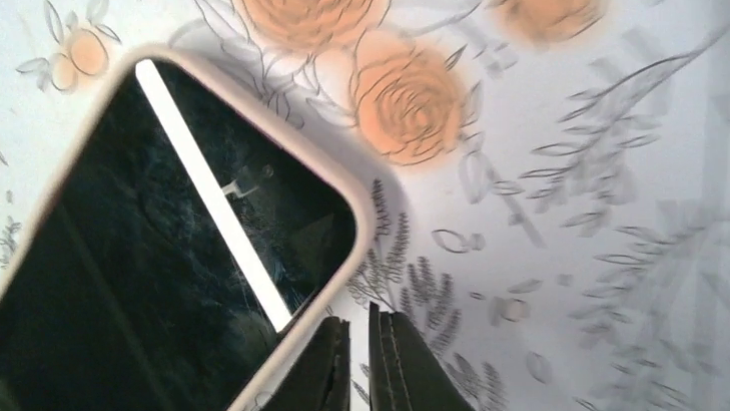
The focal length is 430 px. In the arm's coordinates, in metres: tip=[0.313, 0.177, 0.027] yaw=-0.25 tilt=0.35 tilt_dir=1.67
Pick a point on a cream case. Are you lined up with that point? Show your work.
Cream case: at (290, 317)
Spot straight below the gripper: (377, 307)
Offset right in the image ~ -0.020 m
Offset up in the image ~ 0.002 m
Image right, in the arm's axes = (cos(yaw), sin(yaw)) = (cos(-0.25), sin(-0.25)) = (0.969, -0.247)
Image up, in the arm's axes = (-sin(yaw), cos(yaw)) = (0.247, 0.969)
Move = offset right * image right + offset up * image up = -0.020 * (0.969, -0.247) + 0.002 * (0.247, 0.969) = (-0.019, 0.007) m
New position = tip + move = (0.313, 0.177) + (-0.019, 0.007) = (0.294, 0.184) m
Distance to move = sqrt((-0.019)**2 + 0.007**2) = 0.02025 m
Lined up (within 0.02 m)? 0.02025 >= 0.02, so no
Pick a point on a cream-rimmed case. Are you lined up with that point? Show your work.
Cream-rimmed case: at (199, 68)
Spot straight below the gripper: (377, 307)
Offset right in the image ~ -0.040 m
Offset up in the image ~ 0.061 m
Image right, in the arm's axes = (cos(yaw), sin(yaw)) = (cos(-0.25), sin(-0.25)) = (0.969, -0.247)
Image up, in the arm's axes = (-sin(yaw), cos(yaw)) = (0.247, 0.969)
Move = offset right * image right + offset up * image up = -0.040 * (0.969, -0.247) + 0.061 * (0.247, 0.969) = (-0.024, 0.069) m
New position = tip + move = (0.313, 0.177) + (-0.024, 0.069) = (0.289, 0.246) m
Distance to move = sqrt((-0.024)**2 + 0.069**2) = 0.073 m
Lined up (within 0.02 m)? 0.073 >= 0.02, so no
